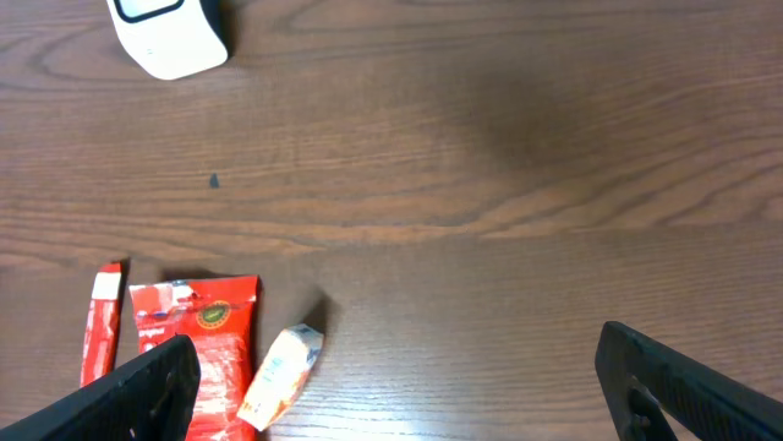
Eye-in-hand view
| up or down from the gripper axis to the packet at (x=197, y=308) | down |
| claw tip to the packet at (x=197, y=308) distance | 0.305 metres |
